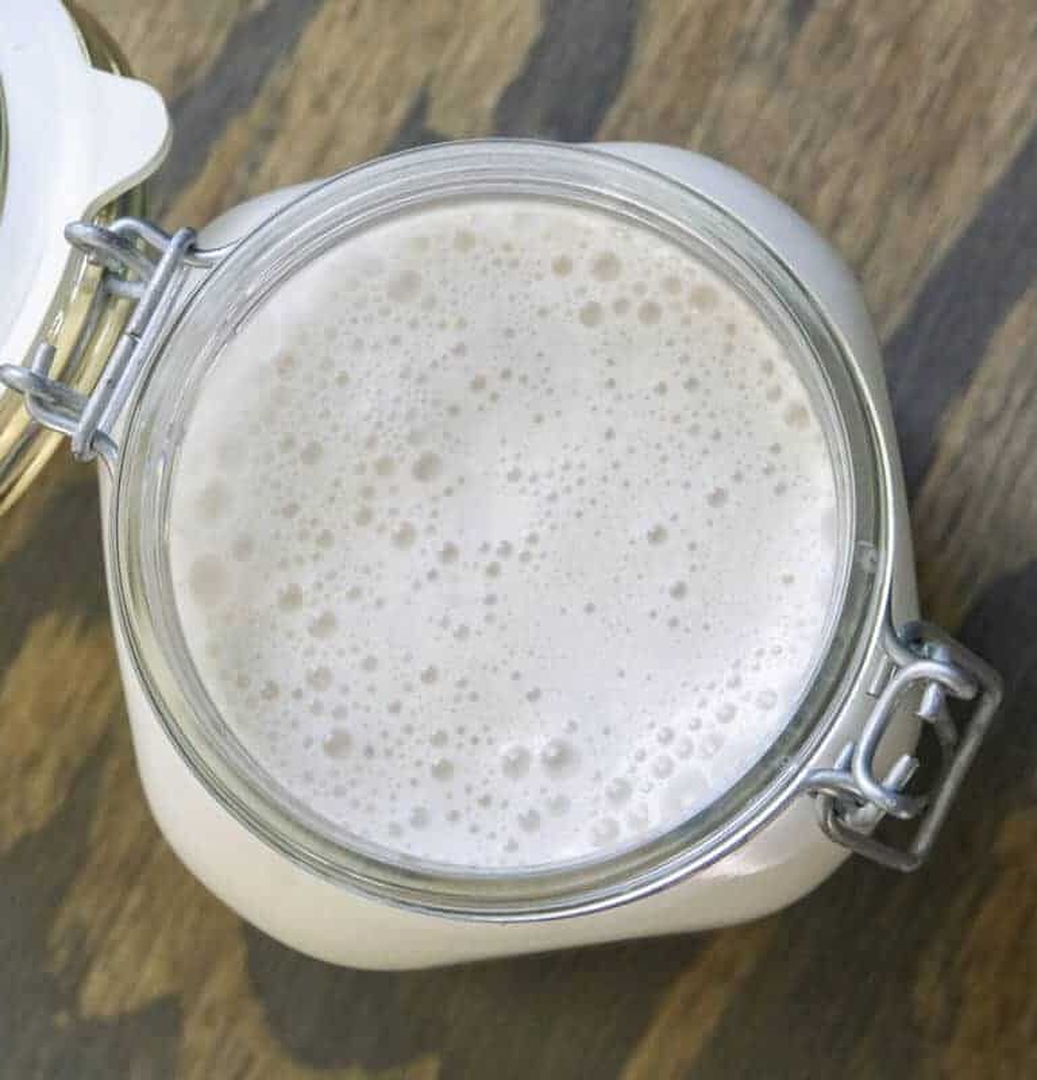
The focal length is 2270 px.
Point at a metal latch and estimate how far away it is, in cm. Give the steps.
Pixel: (955, 741)
Opposite edges: (858, 852), (960, 644)
Span in pixels = √((960 - 858)² + (852 - 644)²) = 232 px
True span ≈ 2.9 cm
Depth = focal length · true span / span in pixels = 2270 · 2.9 / 232 = 28.4 cm
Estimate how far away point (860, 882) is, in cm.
34.8
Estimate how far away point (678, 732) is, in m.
0.295
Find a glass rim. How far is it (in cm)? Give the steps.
Pixel: (304, 247)
Opposite edges: (477, 145), (504, 917)
Span in pixels = √((504 - 477)² + (917 - 145)²) = 772 px
True span ≈ 9.8 cm
Depth = focal length · true span / span in pixels = 2270 · 9.8 / 772 = 28.8 cm
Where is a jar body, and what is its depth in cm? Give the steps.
Pixel: (655, 914)
Opposite edges: (317, 955), (871, 327)
Span in pixels = √((871 - 317)² + (955 - 327)²) = 837 px
True span ≈ 11.8 cm
Depth = focal length · true span / span in pixels = 2270 · 11.8 / 837 = 32.0 cm
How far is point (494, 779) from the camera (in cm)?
29.8
